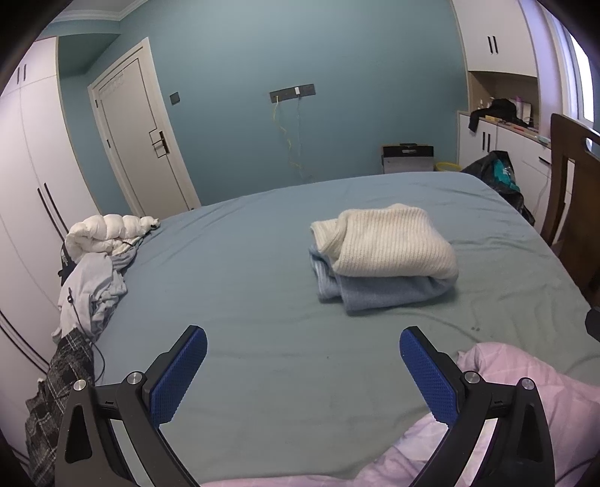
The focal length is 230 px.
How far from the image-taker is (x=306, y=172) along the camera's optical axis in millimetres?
1709

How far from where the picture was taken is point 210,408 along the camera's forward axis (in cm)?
34.3

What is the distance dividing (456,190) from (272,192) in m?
0.795

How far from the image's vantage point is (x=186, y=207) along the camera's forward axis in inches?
74.01

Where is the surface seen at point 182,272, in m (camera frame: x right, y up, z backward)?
(-0.389, -0.043, -0.667)

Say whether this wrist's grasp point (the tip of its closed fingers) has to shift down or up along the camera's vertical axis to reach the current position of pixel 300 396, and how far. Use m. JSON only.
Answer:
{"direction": "down", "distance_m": 0.200}

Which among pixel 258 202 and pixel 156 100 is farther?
pixel 156 100

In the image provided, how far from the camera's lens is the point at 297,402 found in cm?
33.9

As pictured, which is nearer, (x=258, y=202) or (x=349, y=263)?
(x=349, y=263)

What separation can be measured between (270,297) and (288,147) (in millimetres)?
1398

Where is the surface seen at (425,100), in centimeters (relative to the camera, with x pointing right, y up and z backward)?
(93.8, 122.9, -128.8)

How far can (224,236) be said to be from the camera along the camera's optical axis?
2.577 ft

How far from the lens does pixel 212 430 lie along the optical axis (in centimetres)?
30.9

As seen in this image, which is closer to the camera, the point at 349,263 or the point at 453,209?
the point at 349,263

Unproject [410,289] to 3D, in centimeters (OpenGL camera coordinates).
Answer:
(19.3, -5.4, -38.6)

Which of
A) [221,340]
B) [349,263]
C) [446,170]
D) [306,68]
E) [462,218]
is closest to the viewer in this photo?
[349,263]

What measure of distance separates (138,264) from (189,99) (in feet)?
4.357

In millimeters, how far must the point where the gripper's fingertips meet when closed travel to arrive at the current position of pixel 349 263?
245

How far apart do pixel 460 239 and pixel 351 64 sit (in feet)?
4.726

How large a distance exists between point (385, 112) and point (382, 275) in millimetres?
1586

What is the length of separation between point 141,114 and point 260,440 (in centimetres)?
218.0

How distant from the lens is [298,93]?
1315 millimetres

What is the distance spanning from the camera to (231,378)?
1.286ft

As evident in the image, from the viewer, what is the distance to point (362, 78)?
1.227 metres

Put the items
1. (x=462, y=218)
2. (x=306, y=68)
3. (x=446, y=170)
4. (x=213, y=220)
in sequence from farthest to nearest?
(x=446, y=170) > (x=306, y=68) > (x=213, y=220) > (x=462, y=218)

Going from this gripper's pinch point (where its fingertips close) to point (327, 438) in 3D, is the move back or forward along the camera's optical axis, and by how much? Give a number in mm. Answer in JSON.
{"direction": "forward", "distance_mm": 148}

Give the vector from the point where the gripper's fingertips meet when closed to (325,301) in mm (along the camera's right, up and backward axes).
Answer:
(47, -56, -362)
